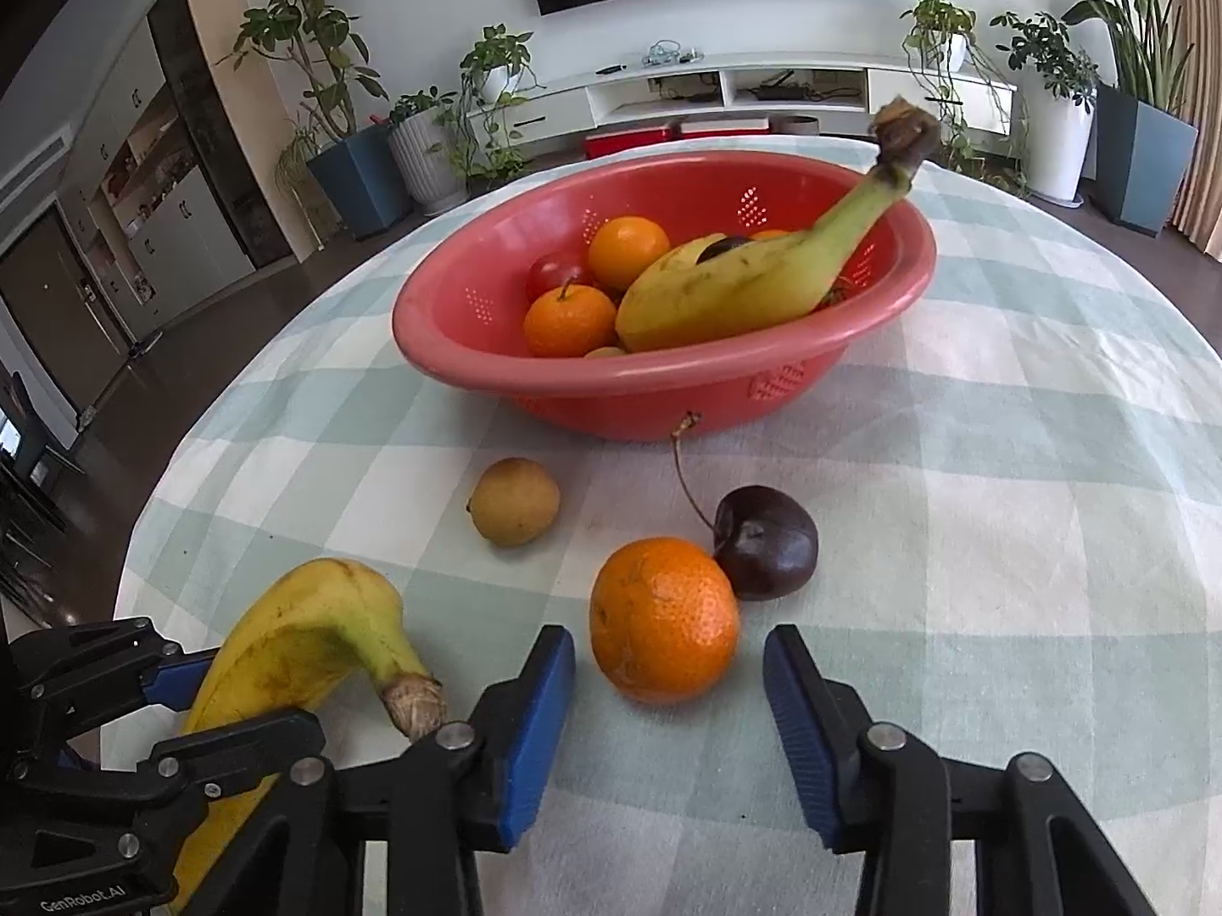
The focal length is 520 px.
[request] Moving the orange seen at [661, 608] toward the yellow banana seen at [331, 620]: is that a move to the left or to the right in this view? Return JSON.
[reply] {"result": "left"}
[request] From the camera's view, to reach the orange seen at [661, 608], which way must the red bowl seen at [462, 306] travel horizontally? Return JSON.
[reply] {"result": "right"}
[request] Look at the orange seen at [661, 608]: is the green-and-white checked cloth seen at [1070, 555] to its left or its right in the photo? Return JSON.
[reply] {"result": "right"}
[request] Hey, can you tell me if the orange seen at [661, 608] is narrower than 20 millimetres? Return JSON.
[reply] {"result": false}
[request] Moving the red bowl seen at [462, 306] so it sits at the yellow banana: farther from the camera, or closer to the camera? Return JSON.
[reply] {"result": "closer"}
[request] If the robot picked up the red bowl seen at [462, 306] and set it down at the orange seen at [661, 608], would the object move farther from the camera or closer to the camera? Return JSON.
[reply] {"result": "closer"}
